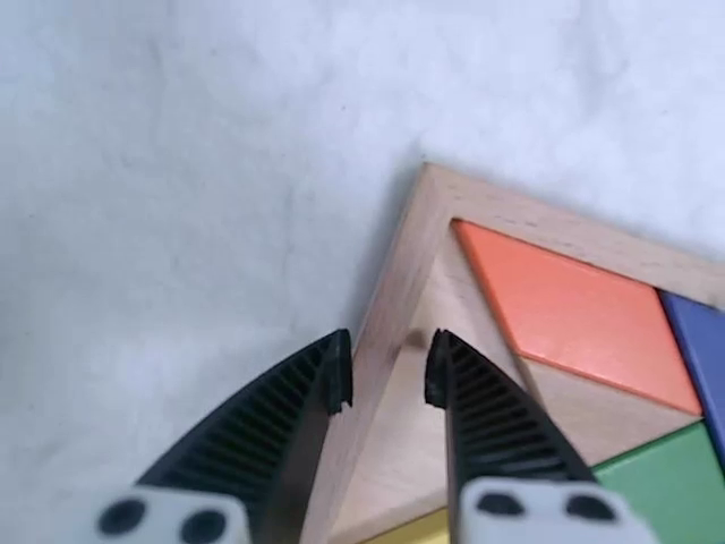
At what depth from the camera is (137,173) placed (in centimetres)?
11.9

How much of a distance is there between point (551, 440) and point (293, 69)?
0.092 metres

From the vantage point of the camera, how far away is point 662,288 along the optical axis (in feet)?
0.379

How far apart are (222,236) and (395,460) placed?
0.233 feet

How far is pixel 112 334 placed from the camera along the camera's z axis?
4.99 inches

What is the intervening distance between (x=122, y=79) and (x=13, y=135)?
0.029m

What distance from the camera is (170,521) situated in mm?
70

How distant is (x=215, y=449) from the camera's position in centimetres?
8.7

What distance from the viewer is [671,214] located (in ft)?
0.399

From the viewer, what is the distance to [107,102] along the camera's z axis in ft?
0.381

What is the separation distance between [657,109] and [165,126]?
0.112m

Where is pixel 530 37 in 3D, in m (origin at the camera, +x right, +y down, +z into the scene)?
(0.035, -0.052, 0.114)

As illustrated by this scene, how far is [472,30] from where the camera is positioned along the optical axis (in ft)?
0.373

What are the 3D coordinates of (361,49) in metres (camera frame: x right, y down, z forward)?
(-0.003, -0.050, 0.114)

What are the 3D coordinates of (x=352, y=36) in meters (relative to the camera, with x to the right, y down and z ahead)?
(-0.005, -0.052, 0.114)

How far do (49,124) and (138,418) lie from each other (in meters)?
0.074

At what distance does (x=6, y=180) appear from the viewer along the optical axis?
11.9cm

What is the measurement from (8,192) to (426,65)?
0.101 m
